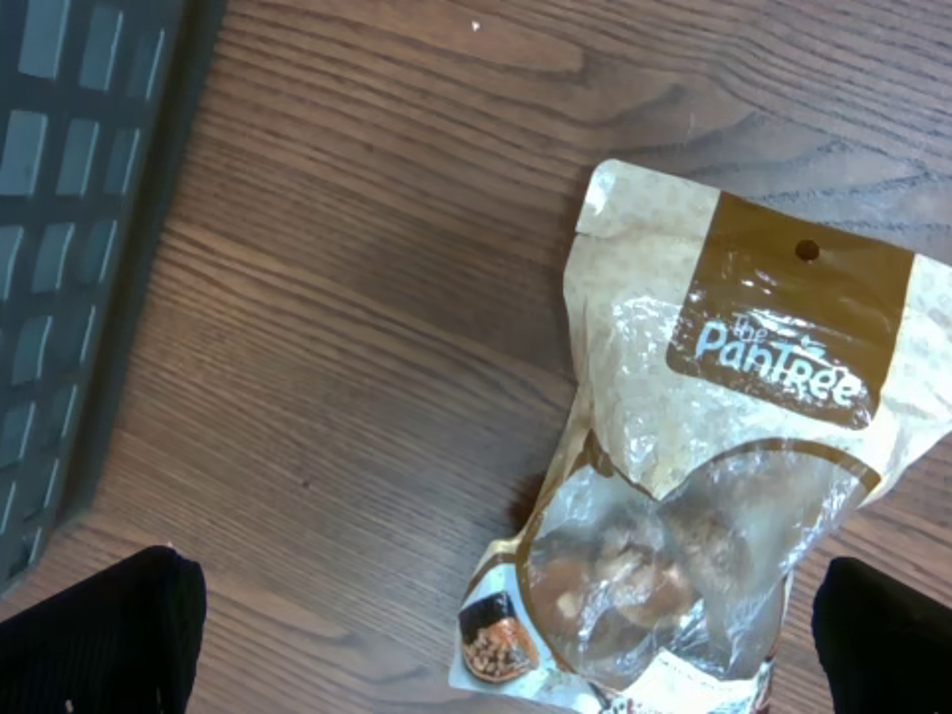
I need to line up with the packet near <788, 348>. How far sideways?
9.5 centimetres to the right
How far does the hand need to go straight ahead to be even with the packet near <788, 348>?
12.1 centimetres
